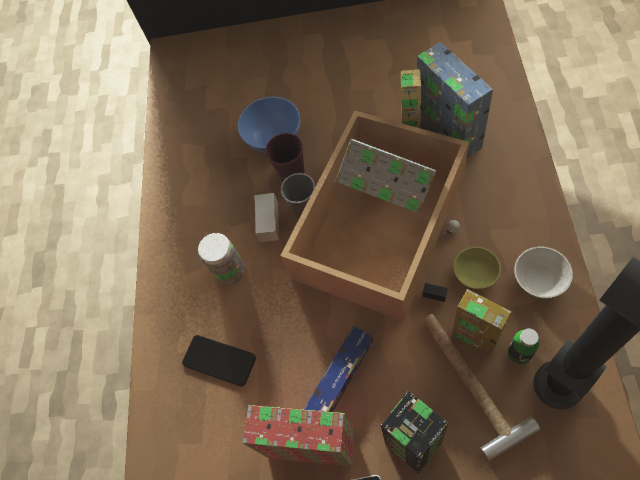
pixel (471,289) depth: 4.1 feet
distant one of pixel (583,239), the phone at (219,360): Pixel (583,239)
nearest pick (the box at (299,435), pixel (427,206)): The box at (299,435)
